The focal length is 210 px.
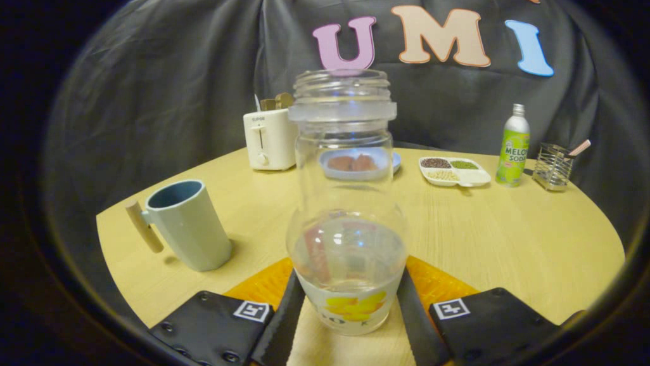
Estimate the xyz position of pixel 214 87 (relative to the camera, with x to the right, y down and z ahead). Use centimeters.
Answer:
(-53.7, -49.0, 77.3)

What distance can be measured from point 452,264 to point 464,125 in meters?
0.63

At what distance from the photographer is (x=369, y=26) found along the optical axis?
1.876 ft

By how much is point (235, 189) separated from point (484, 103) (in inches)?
31.31

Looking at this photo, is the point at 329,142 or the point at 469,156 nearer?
the point at 329,142

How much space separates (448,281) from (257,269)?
7.33 inches

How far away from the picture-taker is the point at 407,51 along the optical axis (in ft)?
1.83

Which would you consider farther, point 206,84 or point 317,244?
point 206,84

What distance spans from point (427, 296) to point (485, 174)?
0.40 meters

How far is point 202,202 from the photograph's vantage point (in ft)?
0.59

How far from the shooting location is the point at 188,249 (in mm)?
172

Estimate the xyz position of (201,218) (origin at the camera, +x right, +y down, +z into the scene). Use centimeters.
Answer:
(-12.5, 4.1, 17.8)

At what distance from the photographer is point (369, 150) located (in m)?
0.07

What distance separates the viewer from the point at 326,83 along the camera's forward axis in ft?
0.22

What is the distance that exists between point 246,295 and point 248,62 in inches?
46.41

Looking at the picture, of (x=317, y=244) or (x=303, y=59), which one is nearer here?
(x=317, y=244)

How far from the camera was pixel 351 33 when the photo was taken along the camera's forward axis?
63.0 centimetres

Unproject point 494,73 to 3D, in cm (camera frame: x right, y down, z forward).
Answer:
(55.9, -42.8, 42.5)

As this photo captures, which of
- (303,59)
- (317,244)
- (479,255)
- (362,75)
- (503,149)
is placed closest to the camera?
(362,75)

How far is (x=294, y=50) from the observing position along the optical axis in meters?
0.80

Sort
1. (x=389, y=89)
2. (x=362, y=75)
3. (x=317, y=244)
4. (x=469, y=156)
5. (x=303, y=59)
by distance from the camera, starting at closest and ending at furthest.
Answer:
(x=362, y=75)
(x=317, y=244)
(x=469, y=156)
(x=389, y=89)
(x=303, y=59)

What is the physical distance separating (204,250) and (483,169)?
527 millimetres

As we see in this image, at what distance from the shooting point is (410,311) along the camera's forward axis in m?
0.08
